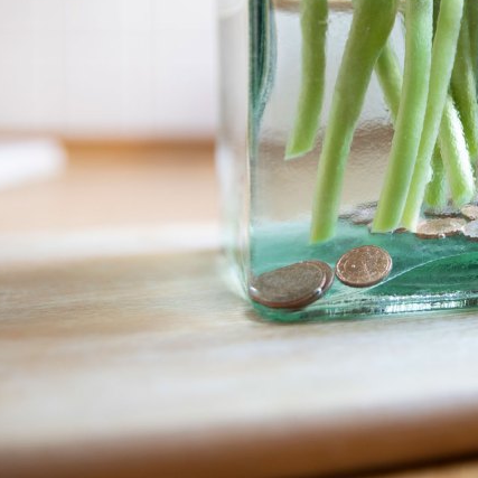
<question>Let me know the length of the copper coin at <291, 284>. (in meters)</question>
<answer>~0.022 metres.</answer>
